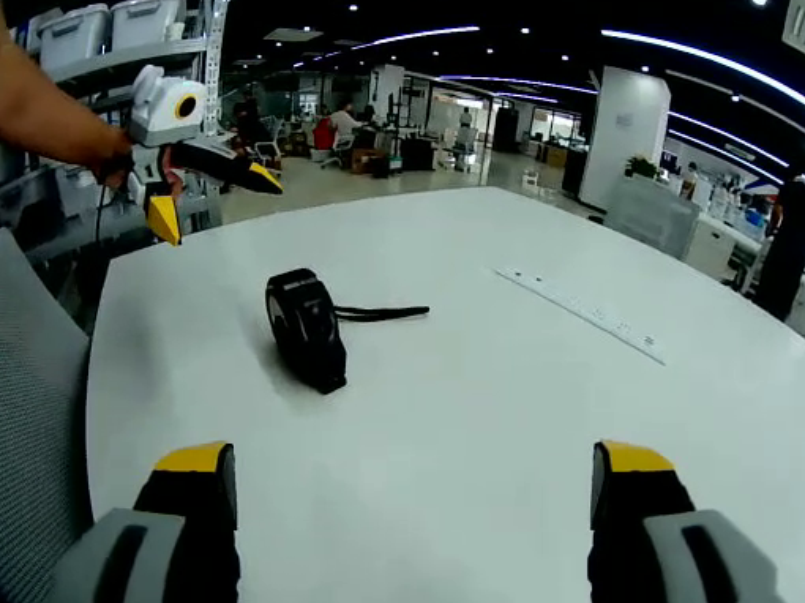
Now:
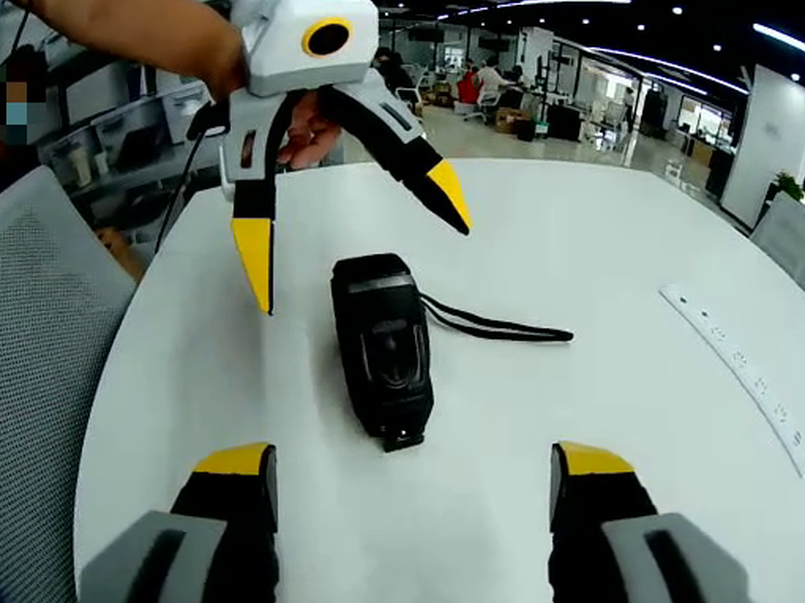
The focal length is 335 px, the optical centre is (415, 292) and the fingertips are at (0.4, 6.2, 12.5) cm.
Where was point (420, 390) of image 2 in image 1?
[337, 343]
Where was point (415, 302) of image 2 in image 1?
[324, 291]
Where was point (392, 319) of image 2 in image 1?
[313, 299]
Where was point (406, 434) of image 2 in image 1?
[335, 377]
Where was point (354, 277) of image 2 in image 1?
[285, 281]
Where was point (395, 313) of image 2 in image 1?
[314, 296]
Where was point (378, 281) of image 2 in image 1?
[300, 281]
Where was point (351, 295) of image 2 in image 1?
[286, 291]
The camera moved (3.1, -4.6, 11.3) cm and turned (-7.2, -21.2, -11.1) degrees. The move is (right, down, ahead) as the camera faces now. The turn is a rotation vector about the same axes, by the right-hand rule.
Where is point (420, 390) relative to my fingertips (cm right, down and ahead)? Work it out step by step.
In image 1: (337, 343)
Lens distortion: small
Corrected for the turn = (337, 343) rotated by (7.2, 21.2, 11.1) degrees = (458, 296)
Parallax in y = 296 − 390 = -94 px
Pixels from centre = 296 − 292 = 4 px
Depth = (focal length × move down − pixels from centre × move ahead) ÷ parallax = (335 × (-4.6) − 4 × 11.3) ÷ (-94) = (-1541 − 45.2) ÷ (-94) = -1586.2 ÷ (-94) = 16.9 cm
Right of the camera ≈ 0.3 cm
Down from the camera ≈ 5.1 cm
Offset = (right, down, depth) − fingertips = (0.3, 5.1, 16.9) − (0.4, 6.2, 12.5) = (-0.1, -1.1, 4.4) cm
Would closing now pinch that exact spot? no
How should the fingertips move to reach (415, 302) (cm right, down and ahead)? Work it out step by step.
In image 1: (324, 291)
Lens distortion: small
Corrected for the turn = (324, 291) rotated by (7.2, 21.2, 11.1) degrees = (455, 244)
Parallax in y = 244 − 302 = -58 px
Pixels from centre = 244 − 292 = -48 px
Depth = (focal length × move down − pixels from centre × move ahead) ÷ parallax = (335 × (-4.6) − (-48) × 11.3) ÷ (-58) = (-1541 − (-542.4)) ÷ (-58) = -998.6 ÷ (-58) = 17.2 cm
Right of the camera = (x − centre x) × depth ÷ focal length = (415 − 415) × 17.2 ÷ 335 = 0.0 cm
Down from the camera = (y − centre y) × depth ÷ focal length = (302 − 292) × 17.2 ÷ 335 = 0.5 cm
Offset = (right, down, depth) − fingertips = (0.0, 0.5, 17.2) − (0.4, 6.2, 12.5) = (-0.4, -5.7, 4.7) cm
Would closing now pinch that exact spot? no
